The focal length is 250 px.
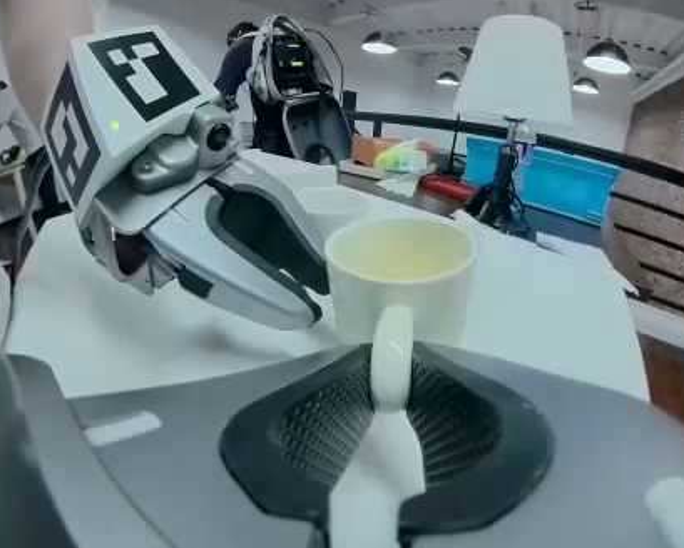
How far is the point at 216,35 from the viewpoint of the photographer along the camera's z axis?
7.872 feet

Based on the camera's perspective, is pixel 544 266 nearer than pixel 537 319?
No

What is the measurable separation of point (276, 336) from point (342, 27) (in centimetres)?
514.6

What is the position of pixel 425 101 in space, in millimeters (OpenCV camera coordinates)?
(1702, -3683, 4361)

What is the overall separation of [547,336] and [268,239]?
0.25 m

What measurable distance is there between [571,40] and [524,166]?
15.844 ft

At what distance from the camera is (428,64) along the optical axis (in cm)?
398.9

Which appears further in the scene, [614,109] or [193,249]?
[614,109]

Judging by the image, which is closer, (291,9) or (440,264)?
(440,264)

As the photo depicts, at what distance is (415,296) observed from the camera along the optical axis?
11.7 centimetres

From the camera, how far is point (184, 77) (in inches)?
4.46

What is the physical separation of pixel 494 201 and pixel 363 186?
1.029ft

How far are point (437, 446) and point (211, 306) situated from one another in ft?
0.70

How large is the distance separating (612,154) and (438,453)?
5.345 ft

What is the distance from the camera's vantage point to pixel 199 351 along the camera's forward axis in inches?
7.42

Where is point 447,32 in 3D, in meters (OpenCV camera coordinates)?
(1.781, -4.398, 3.025)

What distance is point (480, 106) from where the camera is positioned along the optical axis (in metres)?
0.29

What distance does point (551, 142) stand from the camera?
94.4 centimetres

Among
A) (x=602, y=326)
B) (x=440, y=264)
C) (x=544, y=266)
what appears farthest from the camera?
(x=544, y=266)

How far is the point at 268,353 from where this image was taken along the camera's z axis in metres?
0.19

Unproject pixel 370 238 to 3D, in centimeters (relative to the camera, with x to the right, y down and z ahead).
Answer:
(1.7, -2.2, 15.5)

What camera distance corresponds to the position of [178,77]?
110 mm

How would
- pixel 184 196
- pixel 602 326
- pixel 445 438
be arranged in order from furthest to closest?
pixel 602 326 > pixel 184 196 > pixel 445 438
